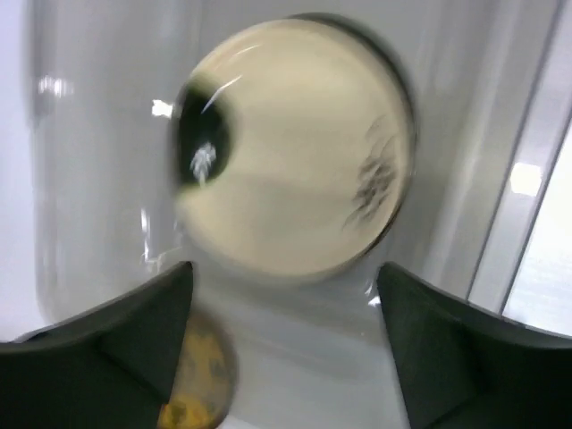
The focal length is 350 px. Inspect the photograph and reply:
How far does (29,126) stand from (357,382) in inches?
16.46

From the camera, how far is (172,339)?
0.393 ft

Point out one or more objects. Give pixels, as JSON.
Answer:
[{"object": "cream plate", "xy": [295, 152]}]

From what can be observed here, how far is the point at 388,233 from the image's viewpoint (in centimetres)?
27.0

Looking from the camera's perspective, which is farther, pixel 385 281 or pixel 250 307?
pixel 250 307

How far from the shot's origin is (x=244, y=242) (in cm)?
23.2

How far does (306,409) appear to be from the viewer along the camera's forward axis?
12.29 inches

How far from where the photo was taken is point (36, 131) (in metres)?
0.369

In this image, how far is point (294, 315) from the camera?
30.5cm

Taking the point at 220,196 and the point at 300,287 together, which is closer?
the point at 220,196

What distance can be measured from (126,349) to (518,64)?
0.273 meters

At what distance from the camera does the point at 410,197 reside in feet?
0.857

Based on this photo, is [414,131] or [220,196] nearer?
[220,196]

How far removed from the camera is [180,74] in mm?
306

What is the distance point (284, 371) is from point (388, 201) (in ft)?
0.651

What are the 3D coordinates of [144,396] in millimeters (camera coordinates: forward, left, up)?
(97, 41, -50)

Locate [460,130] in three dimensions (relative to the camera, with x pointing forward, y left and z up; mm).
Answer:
(244, -118, 62)

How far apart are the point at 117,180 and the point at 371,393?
0.306m
